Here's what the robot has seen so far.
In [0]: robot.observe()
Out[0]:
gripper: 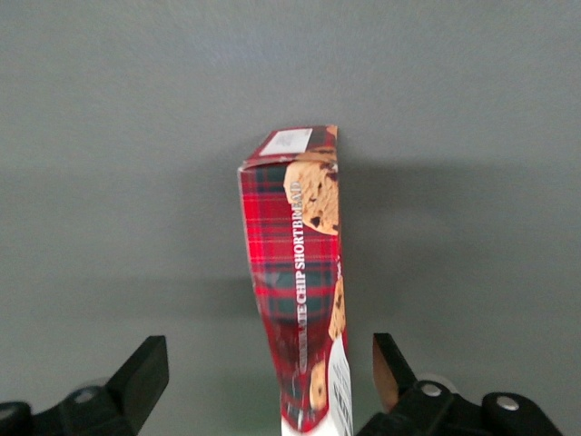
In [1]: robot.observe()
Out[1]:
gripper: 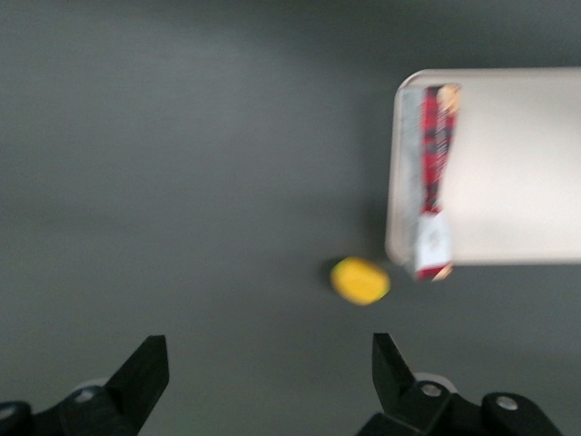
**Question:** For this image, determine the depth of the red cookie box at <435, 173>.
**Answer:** approximately 0.466 m

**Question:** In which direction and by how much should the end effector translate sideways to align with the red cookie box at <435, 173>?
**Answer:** 0.202 m right

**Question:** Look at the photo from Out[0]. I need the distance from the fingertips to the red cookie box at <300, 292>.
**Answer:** approximately 0.030 m

